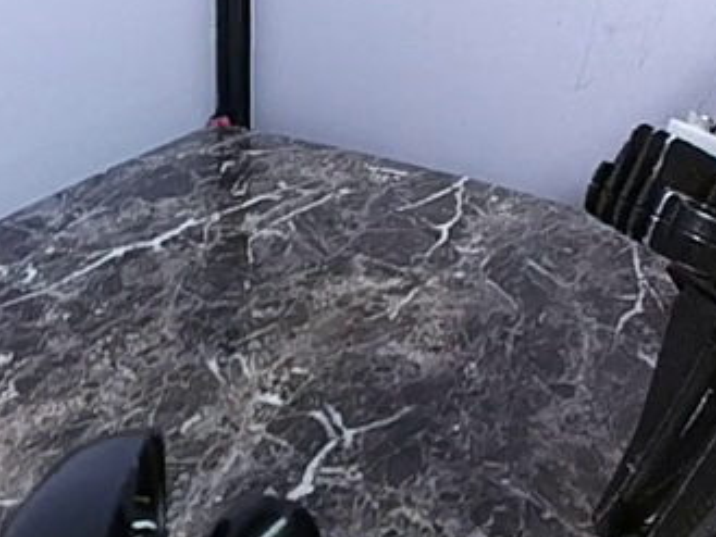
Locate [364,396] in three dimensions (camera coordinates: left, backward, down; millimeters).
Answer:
(-4, -404, 70)

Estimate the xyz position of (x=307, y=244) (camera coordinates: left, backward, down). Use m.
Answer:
(0.038, -0.564, -0.018)

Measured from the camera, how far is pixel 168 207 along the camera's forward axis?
61.1 cm

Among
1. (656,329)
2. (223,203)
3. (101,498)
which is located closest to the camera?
(101,498)

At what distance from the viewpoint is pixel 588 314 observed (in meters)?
0.504

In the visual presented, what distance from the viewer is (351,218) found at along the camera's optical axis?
0.614m

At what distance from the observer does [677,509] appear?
0.652 ft

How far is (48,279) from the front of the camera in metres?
0.491

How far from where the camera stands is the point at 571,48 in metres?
0.694

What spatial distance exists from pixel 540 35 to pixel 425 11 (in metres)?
0.123

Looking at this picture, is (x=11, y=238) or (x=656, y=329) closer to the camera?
(x=656, y=329)

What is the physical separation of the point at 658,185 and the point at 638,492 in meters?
0.106

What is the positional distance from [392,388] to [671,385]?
0.220 metres

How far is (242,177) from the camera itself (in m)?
0.682

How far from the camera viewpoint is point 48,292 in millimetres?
476

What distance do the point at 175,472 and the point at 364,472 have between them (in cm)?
9.1

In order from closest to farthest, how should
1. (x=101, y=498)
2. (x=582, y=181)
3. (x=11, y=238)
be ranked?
(x=101, y=498) < (x=11, y=238) < (x=582, y=181)

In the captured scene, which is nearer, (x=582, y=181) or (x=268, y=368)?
(x=268, y=368)

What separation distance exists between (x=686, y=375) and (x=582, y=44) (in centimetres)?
55.4

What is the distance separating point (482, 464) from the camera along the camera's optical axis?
0.362 meters

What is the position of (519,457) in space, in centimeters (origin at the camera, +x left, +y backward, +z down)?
(-8.4, -36.9, 9.5)

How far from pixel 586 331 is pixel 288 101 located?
509mm

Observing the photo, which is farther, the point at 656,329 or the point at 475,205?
the point at 475,205
